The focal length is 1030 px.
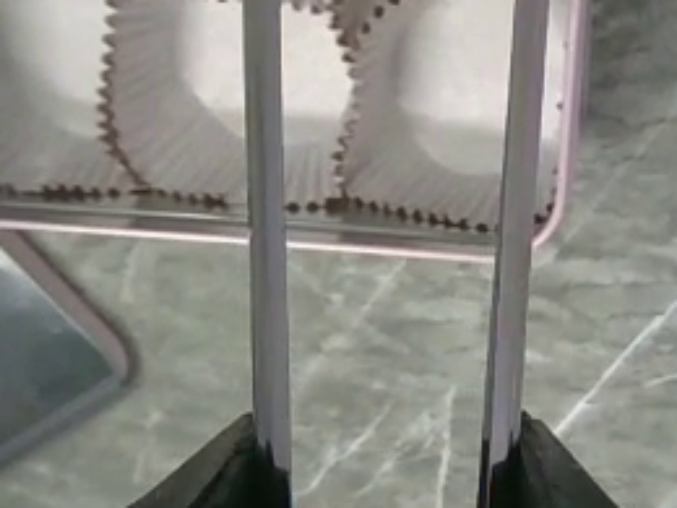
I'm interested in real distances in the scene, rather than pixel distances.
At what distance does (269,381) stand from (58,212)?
0.558ft

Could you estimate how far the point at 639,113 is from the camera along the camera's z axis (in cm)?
28.2

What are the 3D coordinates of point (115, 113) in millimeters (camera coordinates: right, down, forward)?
(-60, -38, 287)

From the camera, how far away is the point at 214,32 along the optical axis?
294mm

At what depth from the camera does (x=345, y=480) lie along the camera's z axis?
0.386 metres

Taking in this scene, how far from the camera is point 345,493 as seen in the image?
38.9 centimetres

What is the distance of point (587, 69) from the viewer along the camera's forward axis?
0.904ft

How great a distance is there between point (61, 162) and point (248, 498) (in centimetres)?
20.7

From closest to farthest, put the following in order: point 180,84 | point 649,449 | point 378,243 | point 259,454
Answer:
point 259,454
point 378,243
point 180,84
point 649,449

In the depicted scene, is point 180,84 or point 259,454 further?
point 180,84

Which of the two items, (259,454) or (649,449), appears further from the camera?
(649,449)

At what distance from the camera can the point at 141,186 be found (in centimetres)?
29.7

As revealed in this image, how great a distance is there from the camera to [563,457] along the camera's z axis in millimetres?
121

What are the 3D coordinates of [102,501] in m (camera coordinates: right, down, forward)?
(-0.097, 0.103, 0.428)

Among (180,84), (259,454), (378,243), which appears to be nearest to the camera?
(259,454)

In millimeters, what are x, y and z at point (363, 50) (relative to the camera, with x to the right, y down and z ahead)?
(7, -50, 257)

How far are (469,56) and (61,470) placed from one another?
0.827ft

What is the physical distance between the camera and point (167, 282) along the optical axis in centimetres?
35.7

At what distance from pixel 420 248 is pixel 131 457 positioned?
0.199 m

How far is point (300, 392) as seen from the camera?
0.368 m

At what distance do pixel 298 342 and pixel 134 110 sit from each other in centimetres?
10.4

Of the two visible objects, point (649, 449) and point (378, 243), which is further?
point (649, 449)

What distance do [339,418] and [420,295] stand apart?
65 millimetres
